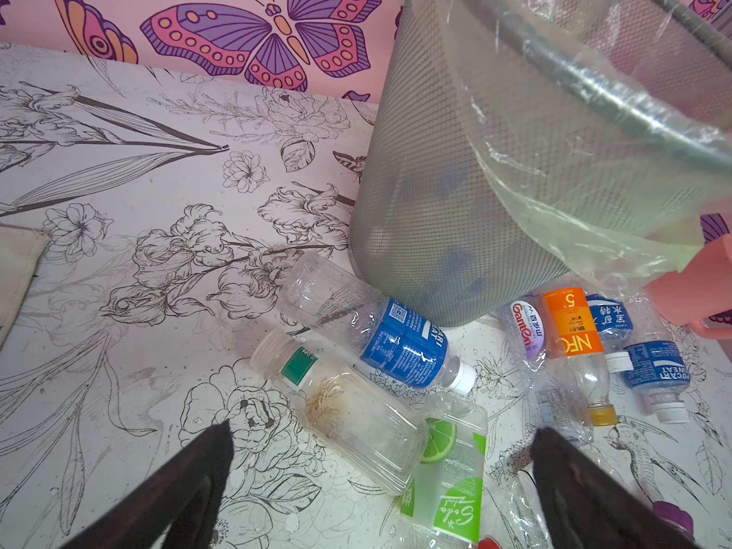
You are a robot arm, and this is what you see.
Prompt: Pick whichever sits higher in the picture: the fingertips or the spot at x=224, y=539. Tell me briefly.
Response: The fingertips are higher in the picture.

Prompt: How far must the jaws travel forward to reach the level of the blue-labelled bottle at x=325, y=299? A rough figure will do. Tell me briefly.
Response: Approx. 229 mm.

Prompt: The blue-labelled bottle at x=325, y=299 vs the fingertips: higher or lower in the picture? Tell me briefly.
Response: The blue-labelled bottle at x=325, y=299 is higher in the picture.

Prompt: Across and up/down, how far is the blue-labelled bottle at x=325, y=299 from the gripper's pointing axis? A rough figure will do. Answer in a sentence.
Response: Move the gripper 63 mm to the left and 93 mm down.

